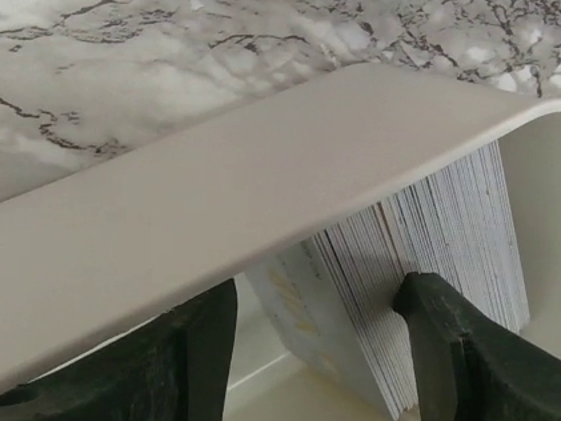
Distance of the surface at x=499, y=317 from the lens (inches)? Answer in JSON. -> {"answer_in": 7}
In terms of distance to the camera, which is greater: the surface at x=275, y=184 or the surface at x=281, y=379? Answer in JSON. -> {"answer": "surface at x=281, y=379"}
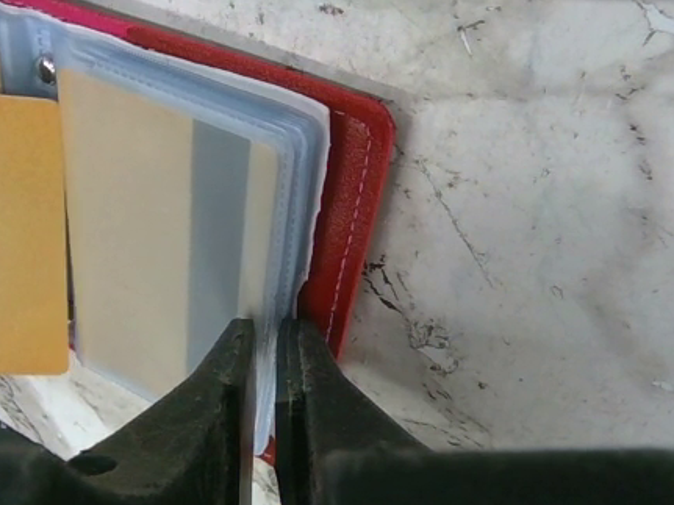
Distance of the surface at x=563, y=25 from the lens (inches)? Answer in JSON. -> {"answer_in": 4}
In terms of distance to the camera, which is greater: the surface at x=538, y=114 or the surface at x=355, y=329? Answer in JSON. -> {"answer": "surface at x=355, y=329"}
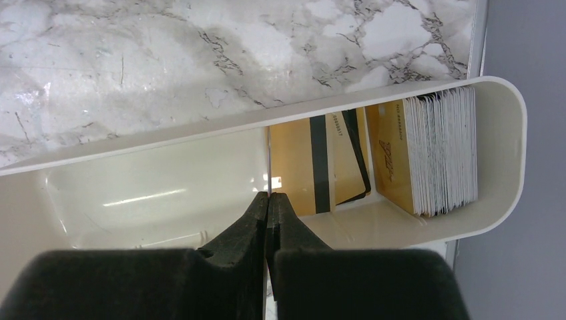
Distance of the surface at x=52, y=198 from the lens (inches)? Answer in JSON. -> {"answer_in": 9}
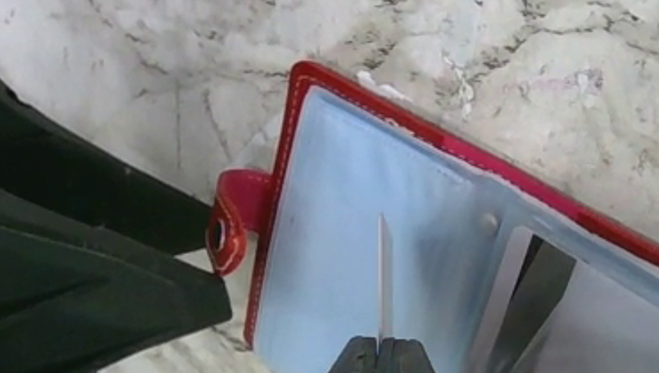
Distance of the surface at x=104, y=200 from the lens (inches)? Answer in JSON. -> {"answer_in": 11}
